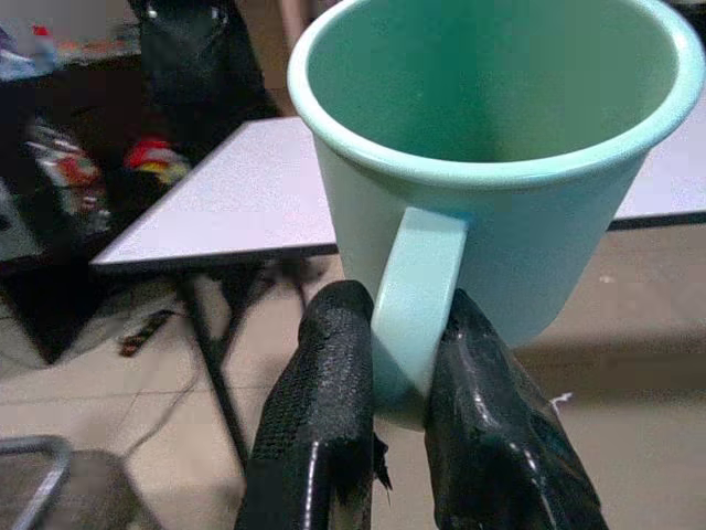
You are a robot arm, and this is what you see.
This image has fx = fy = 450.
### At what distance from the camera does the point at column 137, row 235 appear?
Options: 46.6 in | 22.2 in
22.2 in

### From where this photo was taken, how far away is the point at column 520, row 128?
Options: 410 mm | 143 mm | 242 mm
143 mm

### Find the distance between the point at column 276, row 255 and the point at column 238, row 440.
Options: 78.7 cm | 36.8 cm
36.8 cm

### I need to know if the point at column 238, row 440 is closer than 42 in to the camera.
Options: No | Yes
Yes

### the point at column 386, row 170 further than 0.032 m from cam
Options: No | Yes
Yes

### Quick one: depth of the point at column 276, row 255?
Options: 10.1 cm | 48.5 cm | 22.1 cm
48.5 cm

